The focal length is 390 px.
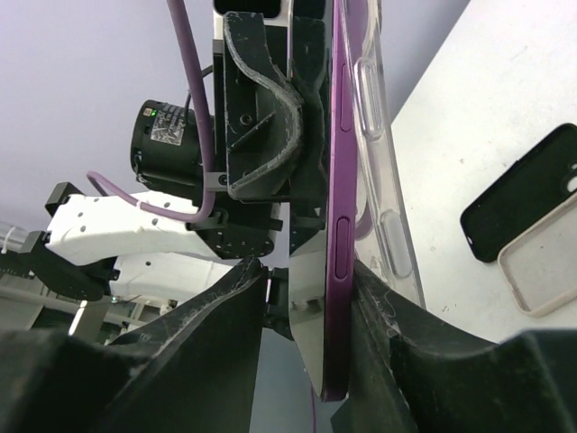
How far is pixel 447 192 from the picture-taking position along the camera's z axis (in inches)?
19.72

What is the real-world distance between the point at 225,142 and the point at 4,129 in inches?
25.76

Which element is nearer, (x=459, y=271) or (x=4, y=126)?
(x=459, y=271)

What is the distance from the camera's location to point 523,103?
433 mm

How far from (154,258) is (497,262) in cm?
40.0

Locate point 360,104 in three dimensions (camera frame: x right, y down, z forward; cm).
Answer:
(1.9, -2.9, 10.0)

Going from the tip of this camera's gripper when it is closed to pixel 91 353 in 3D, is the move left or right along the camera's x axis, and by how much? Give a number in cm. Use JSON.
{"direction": "left", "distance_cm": 2.4}

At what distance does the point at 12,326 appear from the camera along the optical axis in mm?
3157

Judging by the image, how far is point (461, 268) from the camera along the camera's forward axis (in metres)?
0.43

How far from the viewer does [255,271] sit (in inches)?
5.04

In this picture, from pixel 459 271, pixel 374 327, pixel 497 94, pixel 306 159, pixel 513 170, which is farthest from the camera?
pixel 497 94

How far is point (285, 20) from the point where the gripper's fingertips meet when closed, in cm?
17.1

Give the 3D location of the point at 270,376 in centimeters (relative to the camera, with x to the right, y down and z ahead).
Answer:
(-3.6, 32.5, 79.7)

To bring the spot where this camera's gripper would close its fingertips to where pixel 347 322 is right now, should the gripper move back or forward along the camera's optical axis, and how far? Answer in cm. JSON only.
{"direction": "back", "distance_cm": 4.2}

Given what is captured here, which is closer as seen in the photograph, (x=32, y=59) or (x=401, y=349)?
(x=401, y=349)

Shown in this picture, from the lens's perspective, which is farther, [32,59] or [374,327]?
[32,59]

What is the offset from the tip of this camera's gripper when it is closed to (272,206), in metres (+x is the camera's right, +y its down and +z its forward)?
(-0.018, -0.027, 0.184)

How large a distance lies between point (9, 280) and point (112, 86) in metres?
3.24

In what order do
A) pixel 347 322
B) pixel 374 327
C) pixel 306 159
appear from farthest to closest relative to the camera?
pixel 306 159 → pixel 347 322 → pixel 374 327

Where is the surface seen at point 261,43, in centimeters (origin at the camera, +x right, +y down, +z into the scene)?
(-1.4, -8.8, 20.0)

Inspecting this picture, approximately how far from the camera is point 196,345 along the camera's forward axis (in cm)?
6.9

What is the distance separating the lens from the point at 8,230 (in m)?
0.77

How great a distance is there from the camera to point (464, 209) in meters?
0.45

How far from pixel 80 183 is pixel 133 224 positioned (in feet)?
1.42

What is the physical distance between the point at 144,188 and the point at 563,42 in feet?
2.23

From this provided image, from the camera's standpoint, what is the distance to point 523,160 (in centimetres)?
39.8

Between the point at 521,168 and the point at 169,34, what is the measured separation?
541 mm
